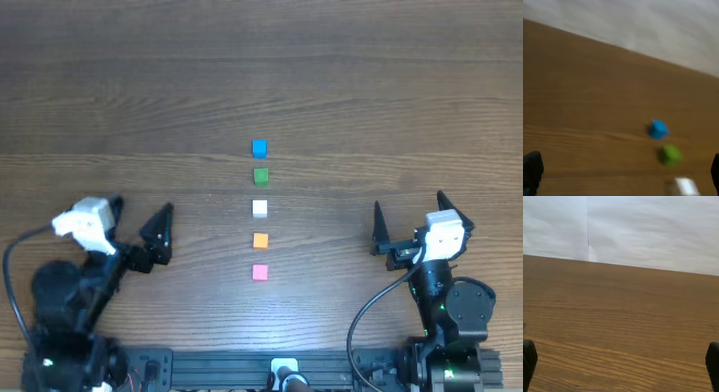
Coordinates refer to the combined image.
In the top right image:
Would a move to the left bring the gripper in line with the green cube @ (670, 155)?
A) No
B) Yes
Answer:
A
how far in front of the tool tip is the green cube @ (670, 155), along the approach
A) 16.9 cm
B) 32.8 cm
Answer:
A
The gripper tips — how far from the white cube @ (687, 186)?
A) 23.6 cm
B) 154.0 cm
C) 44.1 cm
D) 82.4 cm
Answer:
A
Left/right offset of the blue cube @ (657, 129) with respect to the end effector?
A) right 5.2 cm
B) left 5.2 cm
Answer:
A
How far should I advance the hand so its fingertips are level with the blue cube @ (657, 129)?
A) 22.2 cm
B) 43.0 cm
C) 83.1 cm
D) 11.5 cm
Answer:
A
